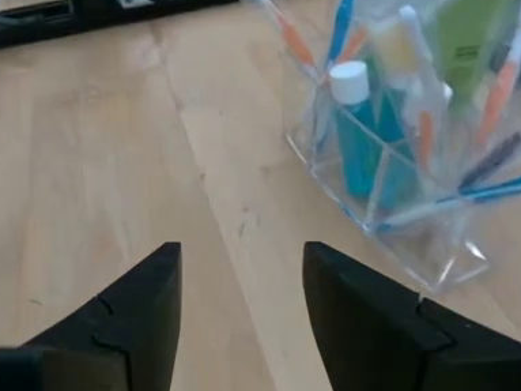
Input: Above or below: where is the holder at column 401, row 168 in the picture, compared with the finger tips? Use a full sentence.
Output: The holder at column 401, row 168 appears above the finger tips in the picture.
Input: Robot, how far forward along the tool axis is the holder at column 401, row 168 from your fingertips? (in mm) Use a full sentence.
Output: For the fingertips to be even with the holder at column 401, row 168, the arm must advance 148 mm.
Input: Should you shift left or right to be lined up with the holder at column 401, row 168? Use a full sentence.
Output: Relative to the end effector, the holder at column 401, row 168 falls on the right.
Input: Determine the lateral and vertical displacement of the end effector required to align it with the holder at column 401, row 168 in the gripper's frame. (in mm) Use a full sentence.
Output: To center the holder at column 401, row 168 on the tool axis, the gripper moves 107 mm to the right and 26 mm down.
